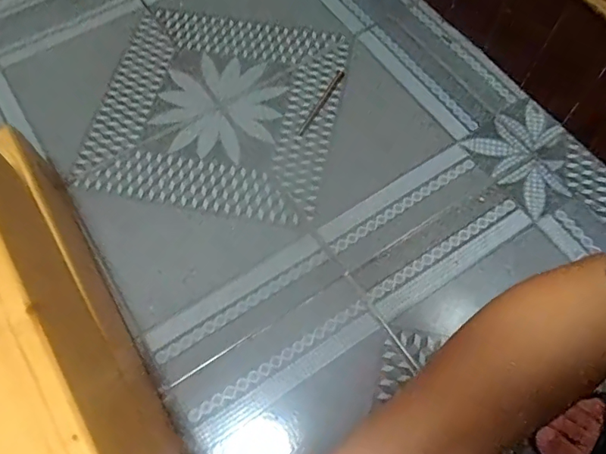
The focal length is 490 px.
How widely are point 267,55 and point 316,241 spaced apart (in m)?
0.30

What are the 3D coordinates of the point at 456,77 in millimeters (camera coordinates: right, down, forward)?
(215, -210, 689)

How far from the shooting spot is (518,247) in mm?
590

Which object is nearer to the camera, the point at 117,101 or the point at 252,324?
the point at 252,324

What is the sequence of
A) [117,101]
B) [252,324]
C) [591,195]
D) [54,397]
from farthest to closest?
[117,101] > [591,195] > [252,324] > [54,397]

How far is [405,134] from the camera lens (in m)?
0.69

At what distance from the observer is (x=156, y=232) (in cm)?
60.2

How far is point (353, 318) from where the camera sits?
553 mm

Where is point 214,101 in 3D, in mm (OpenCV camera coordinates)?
(-122, -175, 682)

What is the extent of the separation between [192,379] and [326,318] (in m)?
0.16

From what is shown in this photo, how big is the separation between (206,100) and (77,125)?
0.18 m

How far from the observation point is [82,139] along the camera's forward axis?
2.144 feet

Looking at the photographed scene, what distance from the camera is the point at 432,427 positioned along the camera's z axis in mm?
271

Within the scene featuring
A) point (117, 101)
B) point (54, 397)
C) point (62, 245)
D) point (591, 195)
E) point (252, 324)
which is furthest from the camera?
point (117, 101)

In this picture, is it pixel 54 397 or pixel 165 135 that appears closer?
pixel 54 397

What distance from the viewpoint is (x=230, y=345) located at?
0.55 m

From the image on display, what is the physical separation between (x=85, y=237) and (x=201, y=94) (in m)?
0.25

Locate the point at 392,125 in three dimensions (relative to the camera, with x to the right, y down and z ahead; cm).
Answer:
(12.3, -14.0, 68.2)

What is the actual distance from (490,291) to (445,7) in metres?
0.50

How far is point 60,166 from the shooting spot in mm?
637

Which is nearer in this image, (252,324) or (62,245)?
(62,245)

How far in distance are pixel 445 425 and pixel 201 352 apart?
333mm

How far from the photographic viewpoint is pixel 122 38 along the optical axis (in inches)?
28.74
